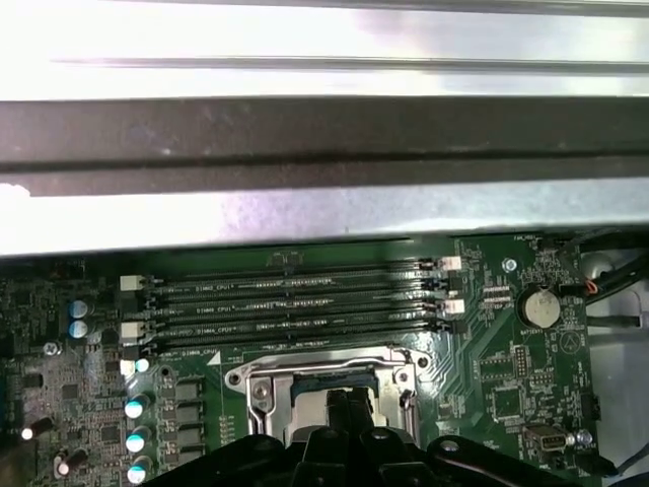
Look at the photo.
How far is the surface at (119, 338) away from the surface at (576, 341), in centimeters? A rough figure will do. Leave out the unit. 24
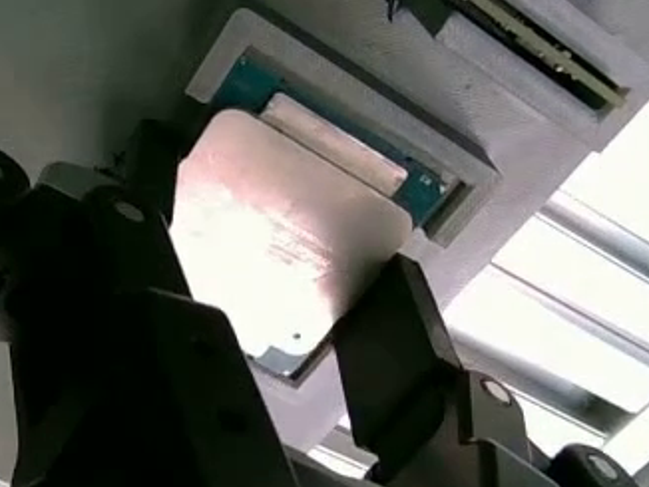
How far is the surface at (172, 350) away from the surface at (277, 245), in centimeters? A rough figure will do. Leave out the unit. 6
